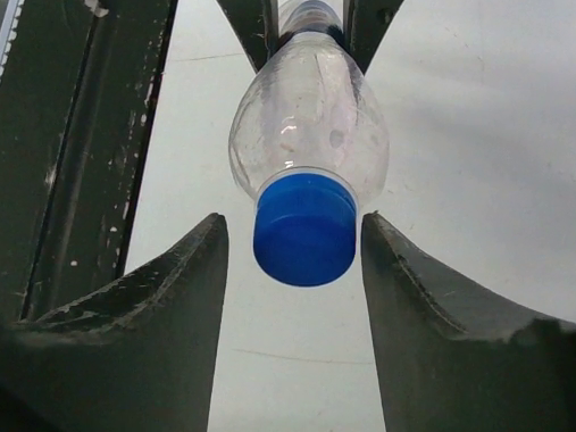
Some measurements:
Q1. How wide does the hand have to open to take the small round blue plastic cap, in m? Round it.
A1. The true width of the small round blue plastic cap is 0.03 m.

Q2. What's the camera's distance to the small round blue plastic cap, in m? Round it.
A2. The photo places the small round blue plastic cap at a depth of 0.13 m.

